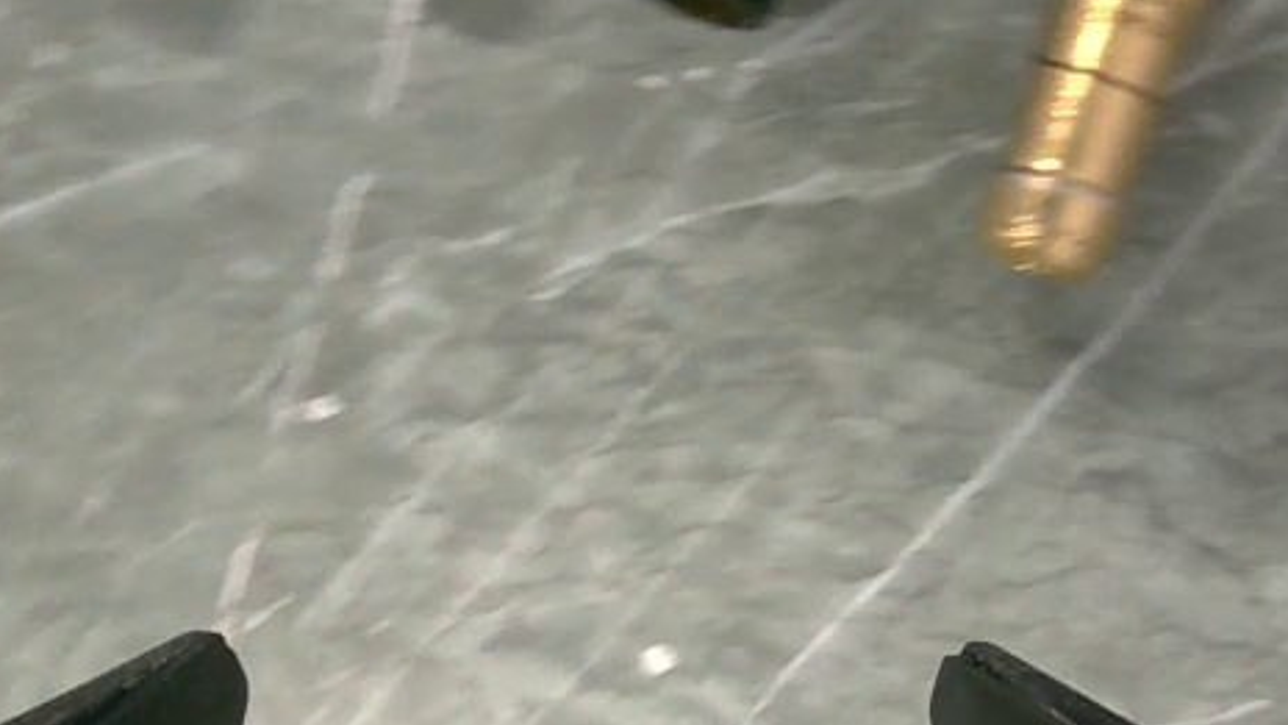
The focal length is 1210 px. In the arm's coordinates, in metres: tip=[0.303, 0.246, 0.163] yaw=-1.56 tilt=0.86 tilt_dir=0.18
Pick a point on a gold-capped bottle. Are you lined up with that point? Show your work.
Gold-capped bottle: pixel (1128, 12)
Spot straight below the gripper: (738, 577)
Error right in the image: about 0.082 m
Error up in the image: about 0.116 m
Image right, in the arm's axes = (cos(yaw), sin(yaw)) = (cos(-1.56), sin(-1.56)) = (0.011, -1.000)
Image up, in the arm's axes = (-sin(yaw), cos(yaw)) = (1.000, 0.011)
Move = error right * image right + error up * image up = 0.082 * (0.011, -1.000) + 0.116 * (1.000, 0.011) = (0.117, -0.081) m
Target = tip + move = (0.303, 0.246) + (0.117, -0.081) = (0.420, 0.165) m
Length of the move = sqrt(0.117^2 + (-0.081)^2) = 0.142 m
Lined up (within 0.02 m)? 0.142 >= 0.02, so no
